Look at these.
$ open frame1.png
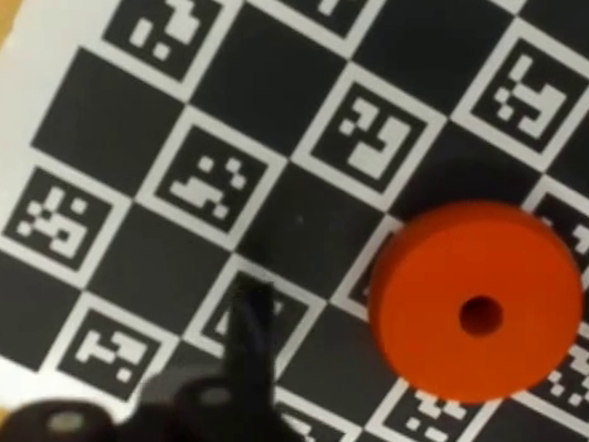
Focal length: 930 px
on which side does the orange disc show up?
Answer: right
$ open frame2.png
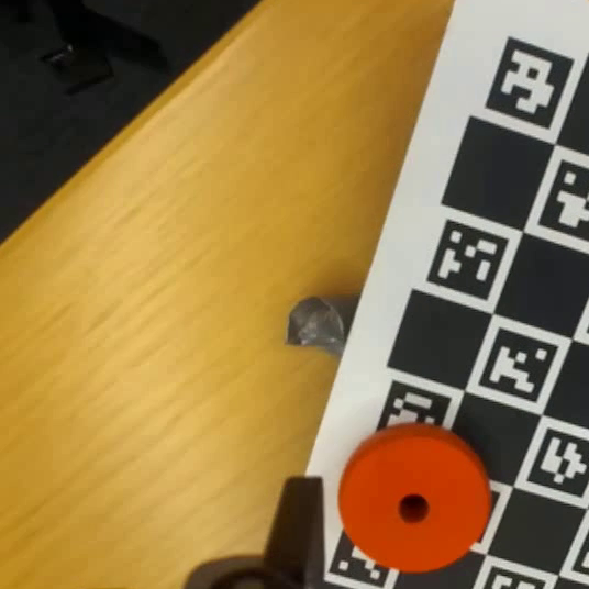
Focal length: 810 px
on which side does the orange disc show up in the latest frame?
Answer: right
